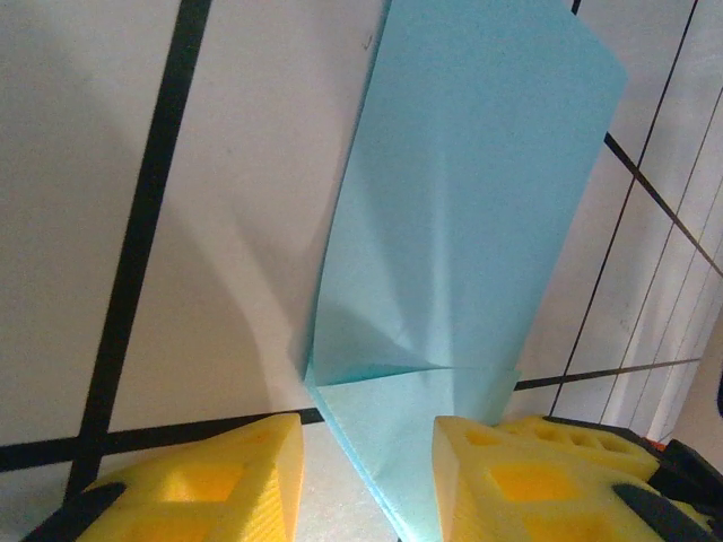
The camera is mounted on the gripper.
The paper at pixel [475, 215] is how far from the camera? Answer in centimetres. Round it.
12 centimeters.
If I'm looking through this camera, how far away is the point at [332, 212]? Answer in centimetres. Round it.
9 centimeters.
Give me the range from the camera to the point at [687, 68]. Answer in centimetres. Round it.
21 centimeters.
Need the farther of the point at [526, 448] and the point at [703, 18] from the camera.
The point at [703, 18].
Work out how far the point at [328, 191] is from the camera's viewpoint. Answer in centimetres. Round it.
8 centimeters.
depth of the point at [262, 43]
Answer in centimetres. Round it.
7 centimeters.
